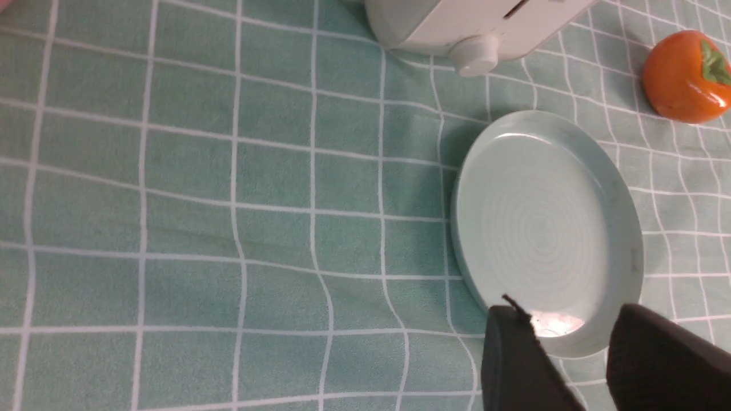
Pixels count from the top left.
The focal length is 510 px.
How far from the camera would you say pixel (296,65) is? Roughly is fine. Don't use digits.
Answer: Three hundred twenty-nine millimetres
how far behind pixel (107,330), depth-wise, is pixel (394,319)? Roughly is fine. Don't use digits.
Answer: Sixty-six millimetres
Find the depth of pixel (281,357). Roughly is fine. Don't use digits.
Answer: Two hundred seventy-nine millimetres
